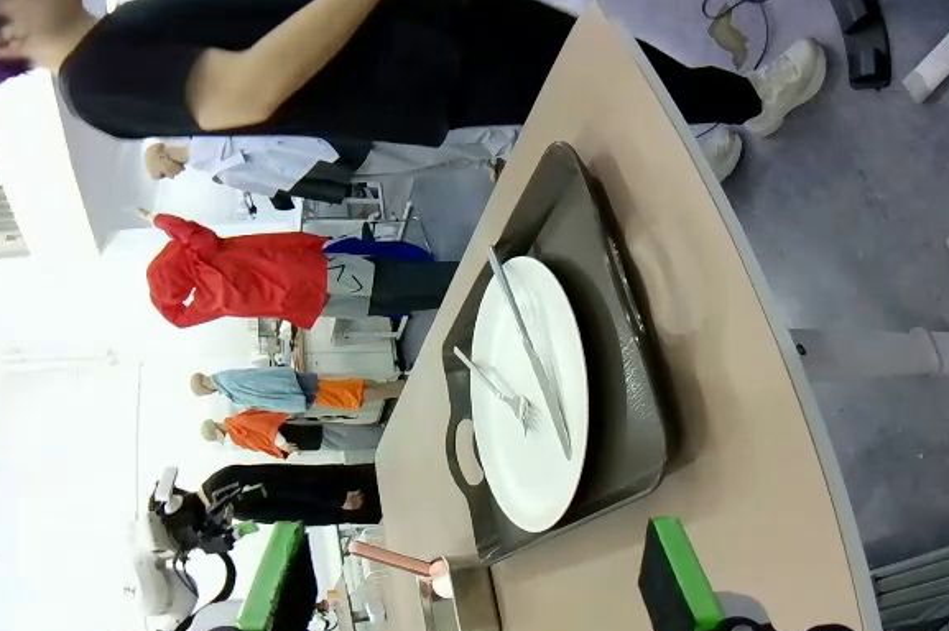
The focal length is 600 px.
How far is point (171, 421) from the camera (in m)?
4.148
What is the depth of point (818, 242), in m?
1.179
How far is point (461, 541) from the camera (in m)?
0.823
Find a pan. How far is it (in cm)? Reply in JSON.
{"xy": [458, 603], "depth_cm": 67.5}
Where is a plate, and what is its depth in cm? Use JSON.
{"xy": [530, 391], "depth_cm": 56.9}
